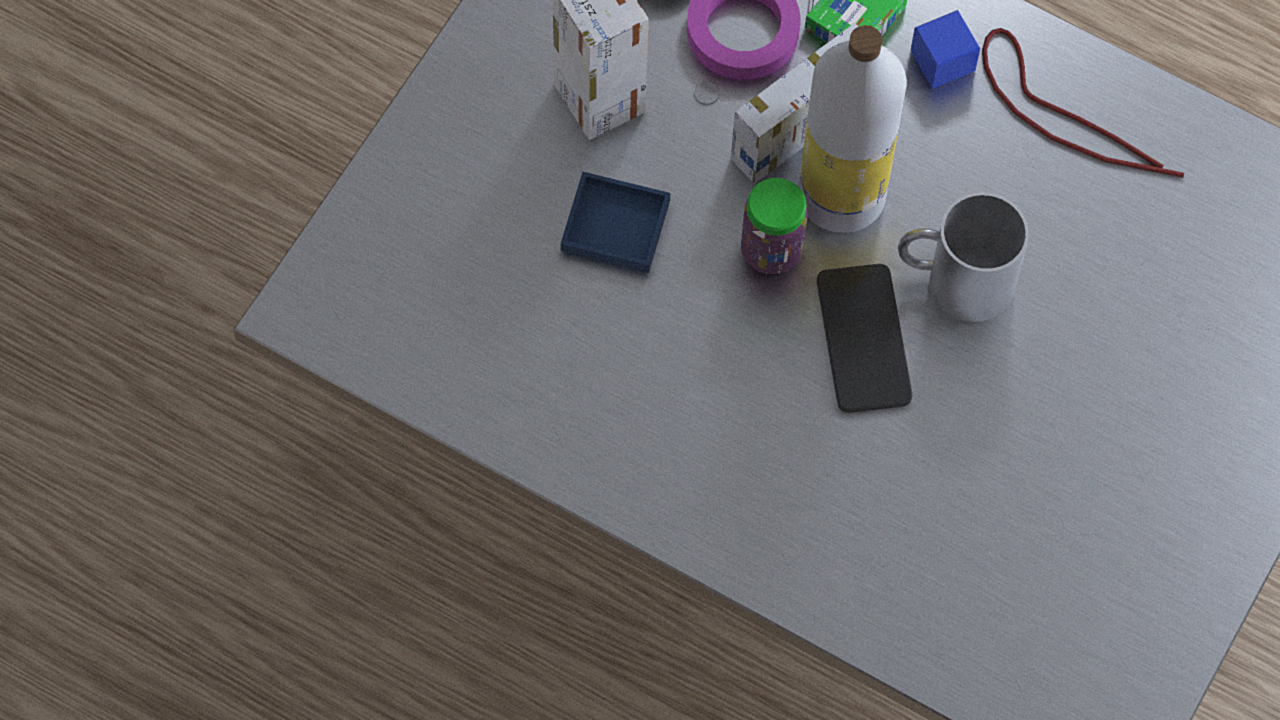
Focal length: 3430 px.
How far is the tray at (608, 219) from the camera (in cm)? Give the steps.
Actual span ≈ 9.3 cm
Edge pixels: (570, 210), (660, 233)
Span in the image = sqrt((660 - 570)^2 + (233 - 210)^2) = 93 px
Depth = focal length * actual span / span in the image = 3430 * 9.3 / 93 = 343.0 cm
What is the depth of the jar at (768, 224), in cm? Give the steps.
Actual span ≈ 6.0 cm
Edge pixels: (743, 222), (805, 229)
Span in the image = sqrt((805 - 743)^2 + (229 - 222)^2) = 62 px
Depth = focal length * actual span / span in the image = 3430 * 6.0 / 62 = 331.9 cm
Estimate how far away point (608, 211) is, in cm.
340.9
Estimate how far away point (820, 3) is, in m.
3.484
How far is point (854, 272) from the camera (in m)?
3.381
